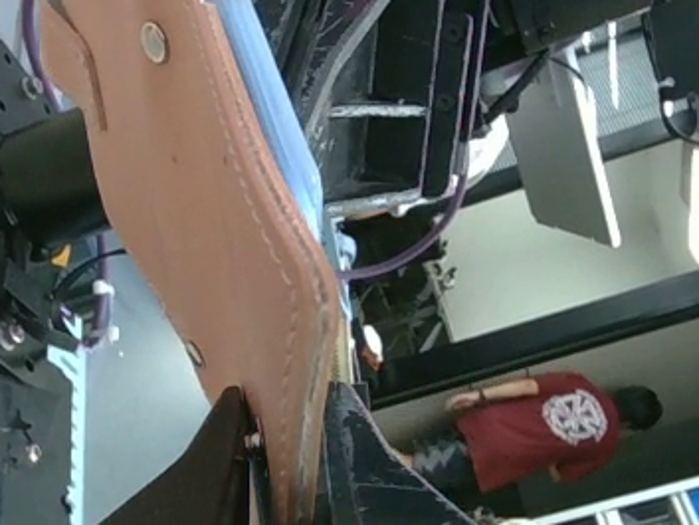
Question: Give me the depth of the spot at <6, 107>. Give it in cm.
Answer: 44.9 centimeters.

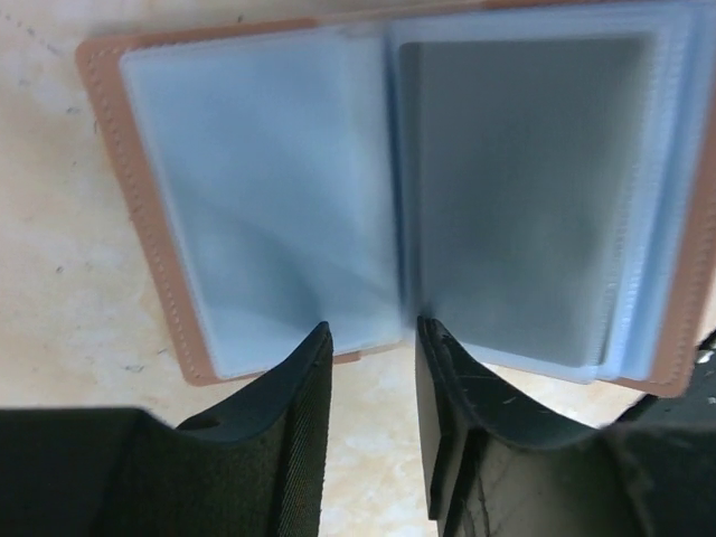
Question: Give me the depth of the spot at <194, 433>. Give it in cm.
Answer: 7.2 centimeters.

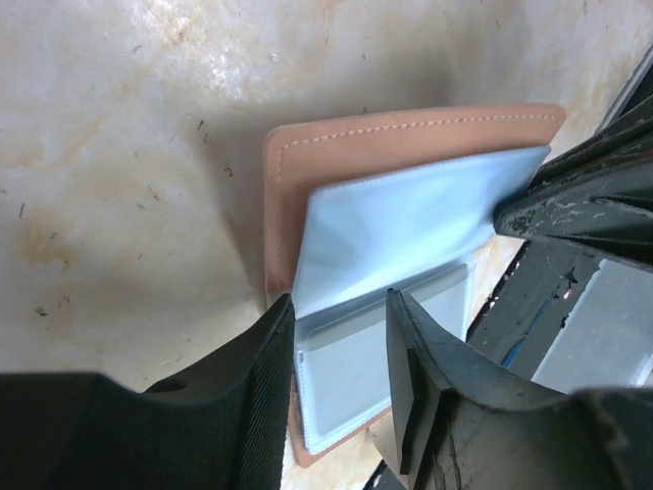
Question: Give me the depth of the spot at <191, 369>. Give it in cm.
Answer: 8.6 centimeters.

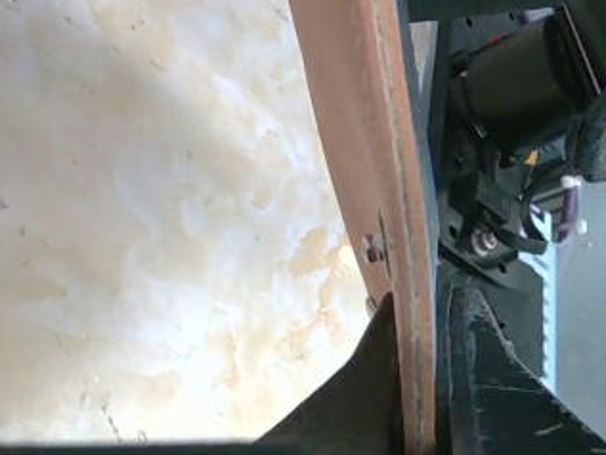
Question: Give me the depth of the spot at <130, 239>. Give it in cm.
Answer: 27.6 centimeters.

